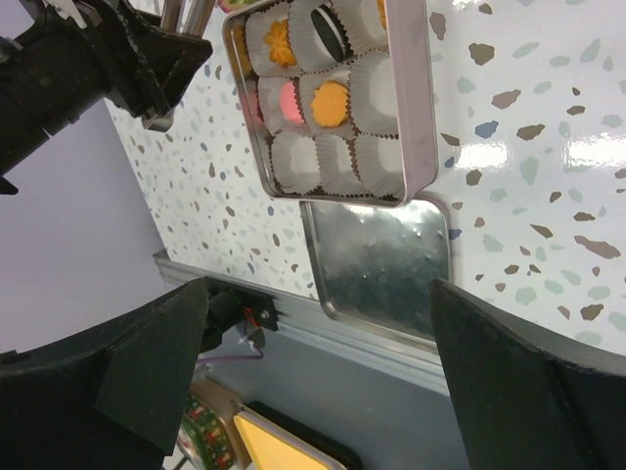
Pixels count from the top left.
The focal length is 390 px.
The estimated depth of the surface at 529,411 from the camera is 77 mm.
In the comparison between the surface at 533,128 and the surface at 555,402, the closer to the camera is the surface at 555,402.
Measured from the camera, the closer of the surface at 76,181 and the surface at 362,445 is the surface at 362,445.
